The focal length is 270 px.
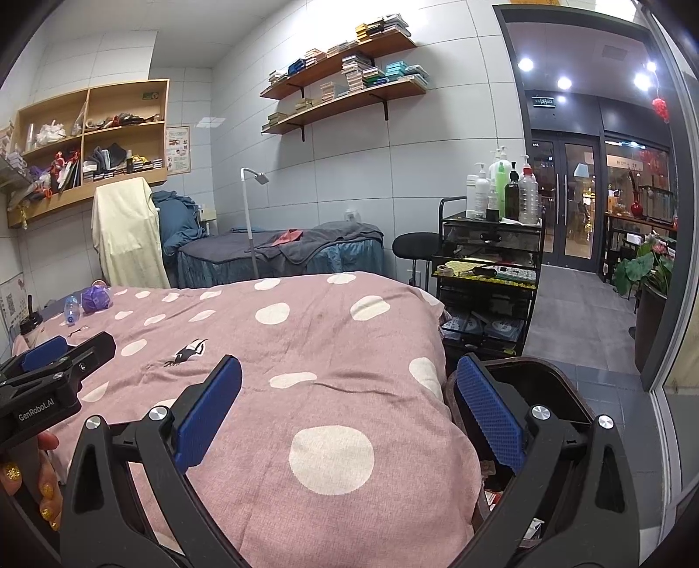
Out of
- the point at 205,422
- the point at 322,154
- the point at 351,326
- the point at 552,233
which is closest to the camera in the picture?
the point at 205,422

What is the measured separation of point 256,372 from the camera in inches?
14.77

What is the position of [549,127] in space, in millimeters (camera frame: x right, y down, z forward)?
(3037, -2363, 2740)

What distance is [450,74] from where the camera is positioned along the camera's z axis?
1.003 meters

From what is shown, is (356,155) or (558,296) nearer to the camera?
(356,155)

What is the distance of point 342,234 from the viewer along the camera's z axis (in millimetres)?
1271

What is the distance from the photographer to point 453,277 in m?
0.742

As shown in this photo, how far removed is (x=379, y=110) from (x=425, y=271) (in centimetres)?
96.1

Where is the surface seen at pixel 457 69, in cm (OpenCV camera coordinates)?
(54.3, -108.6, 96.6)

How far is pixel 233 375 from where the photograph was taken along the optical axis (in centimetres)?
10.2

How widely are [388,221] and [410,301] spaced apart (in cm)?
109.6

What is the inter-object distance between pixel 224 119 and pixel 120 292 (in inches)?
94.60

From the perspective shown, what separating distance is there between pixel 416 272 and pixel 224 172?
2415mm

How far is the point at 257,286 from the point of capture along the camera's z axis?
2.225 feet

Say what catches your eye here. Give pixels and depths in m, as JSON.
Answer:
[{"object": "dark brown plastic trash bin", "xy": [564, 388], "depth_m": 0.293}]

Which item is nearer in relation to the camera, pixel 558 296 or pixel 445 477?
pixel 445 477

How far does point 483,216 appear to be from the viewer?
31.48 inches

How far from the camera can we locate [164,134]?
1.476 m
